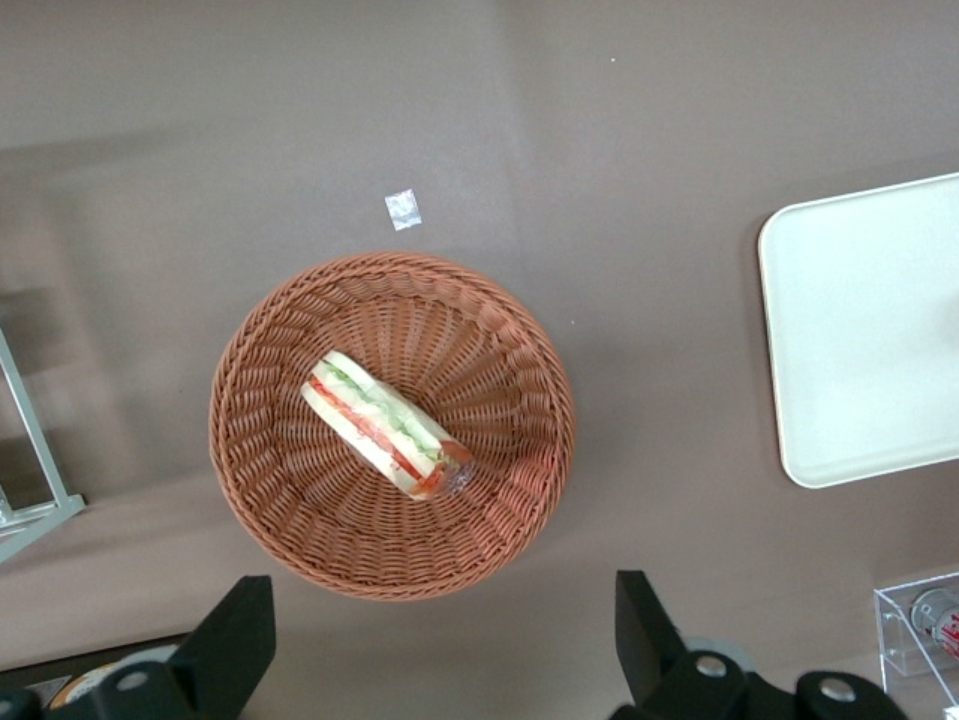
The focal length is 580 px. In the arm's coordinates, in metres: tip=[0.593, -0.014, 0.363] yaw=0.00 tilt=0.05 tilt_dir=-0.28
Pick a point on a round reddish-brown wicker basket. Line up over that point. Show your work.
Round reddish-brown wicker basket: pixel (438, 330)
Going straight down, the gripper lands at: (449, 357)
Offset right in the image: about -0.009 m
Offset up in the image: about 0.024 m
Image right, in the arm's axes = (cos(yaw), sin(yaw)) = (cos(0.00), sin(0.00)) = (1.000, 0.000)
Image up, in the arm's axes = (-sin(yaw), cos(yaw)) = (0.000, 1.000)
Move = offset right * image right + offset up * image up = -0.009 * (1.000, 0.000) + 0.024 * (0.000, 1.000) = (-0.009, 0.024) m
Goal = tip + move = (0.593, -0.014) + (-0.009, 0.024) = (0.584, 0.010) m
Length of the move = sqrt((-0.009)^2 + 0.024^2) = 0.026 m
Lined up to begin with (within 0.02 m)? 0.026 >= 0.02, so no
